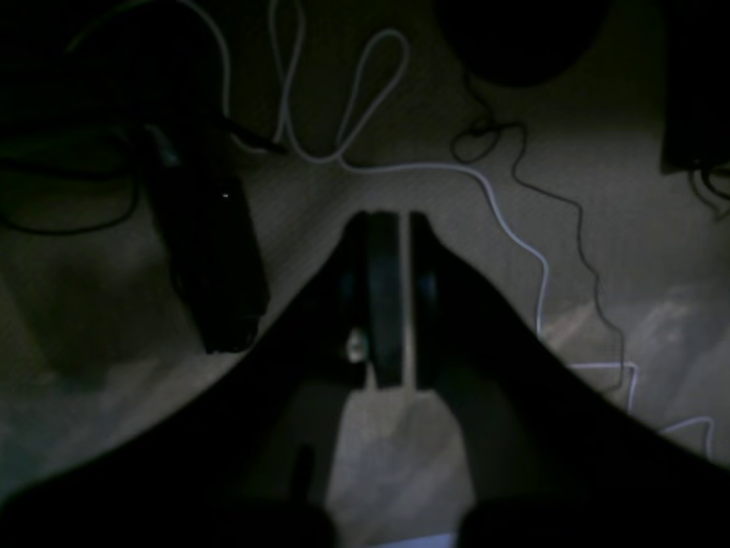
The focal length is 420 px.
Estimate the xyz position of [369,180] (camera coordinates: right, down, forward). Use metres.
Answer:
(0.008, -0.140, 0.631)

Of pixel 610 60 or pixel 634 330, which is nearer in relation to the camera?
pixel 610 60

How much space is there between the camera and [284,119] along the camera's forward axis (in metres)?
0.59

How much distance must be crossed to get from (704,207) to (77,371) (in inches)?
43.83

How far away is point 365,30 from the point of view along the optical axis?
54.7 centimetres

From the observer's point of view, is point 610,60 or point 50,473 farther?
point 50,473

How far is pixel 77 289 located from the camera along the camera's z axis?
678mm

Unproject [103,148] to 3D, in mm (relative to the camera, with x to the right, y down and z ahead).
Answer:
(-350, -169, 593)

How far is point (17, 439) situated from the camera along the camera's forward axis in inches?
31.08

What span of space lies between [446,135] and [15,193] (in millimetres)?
607

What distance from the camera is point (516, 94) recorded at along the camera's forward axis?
58.7 cm

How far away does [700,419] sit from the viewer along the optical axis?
0.91 m

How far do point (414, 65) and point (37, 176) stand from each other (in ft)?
1.76

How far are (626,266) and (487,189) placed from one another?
318mm

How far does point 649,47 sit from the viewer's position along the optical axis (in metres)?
0.57

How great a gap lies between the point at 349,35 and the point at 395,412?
2.193 feet

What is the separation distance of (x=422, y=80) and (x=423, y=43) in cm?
4.6

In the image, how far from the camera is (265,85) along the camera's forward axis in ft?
1.87

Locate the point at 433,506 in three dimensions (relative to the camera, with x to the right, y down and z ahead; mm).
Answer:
(165, 552, 976)

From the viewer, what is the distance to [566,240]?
692mm
